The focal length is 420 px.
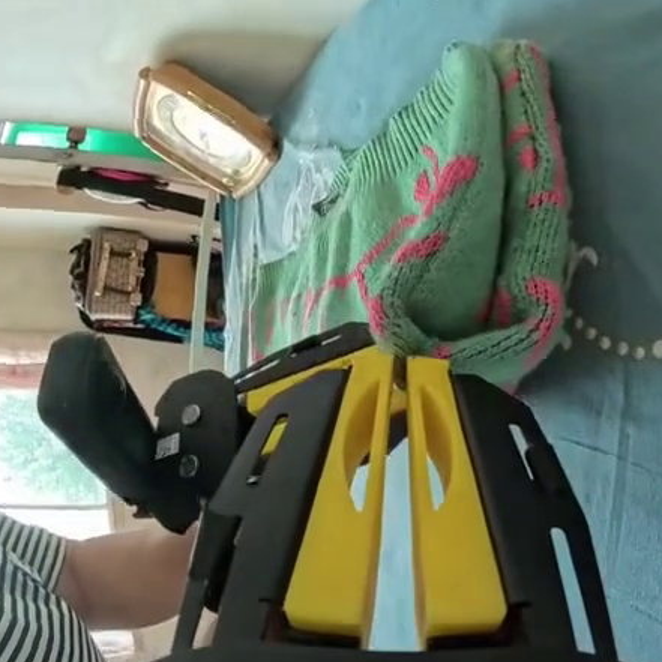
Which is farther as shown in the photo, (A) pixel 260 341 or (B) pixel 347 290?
(A) pixel 260 341

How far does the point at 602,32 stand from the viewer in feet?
0.759

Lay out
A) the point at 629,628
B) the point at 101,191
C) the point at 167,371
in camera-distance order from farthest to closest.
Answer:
1. the point at 167,371
2. the point at 101,191
3. the point at 629,628

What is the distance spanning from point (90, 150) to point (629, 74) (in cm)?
150.6

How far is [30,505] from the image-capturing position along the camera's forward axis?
3.164 meters

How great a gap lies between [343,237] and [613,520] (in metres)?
0.401

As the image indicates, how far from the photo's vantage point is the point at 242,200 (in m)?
1.270

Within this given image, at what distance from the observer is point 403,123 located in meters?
0.415

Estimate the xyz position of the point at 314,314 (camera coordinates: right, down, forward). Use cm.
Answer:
(-2.3, -2.2, 56.8)

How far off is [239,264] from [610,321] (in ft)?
3.658

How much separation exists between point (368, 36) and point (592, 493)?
2.238ft

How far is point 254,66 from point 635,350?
98.0 cm

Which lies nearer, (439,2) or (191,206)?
(439,2)

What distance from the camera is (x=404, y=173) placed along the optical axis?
415 mm

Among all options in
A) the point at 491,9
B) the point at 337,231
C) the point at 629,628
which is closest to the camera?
the point at 629,628

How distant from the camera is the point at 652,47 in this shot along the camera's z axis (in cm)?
19.7

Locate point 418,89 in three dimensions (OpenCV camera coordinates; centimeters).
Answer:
(9.4, -28.9, 45.1)

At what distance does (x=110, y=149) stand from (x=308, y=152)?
0.899m

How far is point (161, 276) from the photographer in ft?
8.829

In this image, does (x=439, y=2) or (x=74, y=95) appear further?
(x=74, y=95)

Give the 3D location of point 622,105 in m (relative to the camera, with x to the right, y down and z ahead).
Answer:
(0.195, -0.164, 0.225)

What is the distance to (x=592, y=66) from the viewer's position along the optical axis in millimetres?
244

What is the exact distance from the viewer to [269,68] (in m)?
0.878
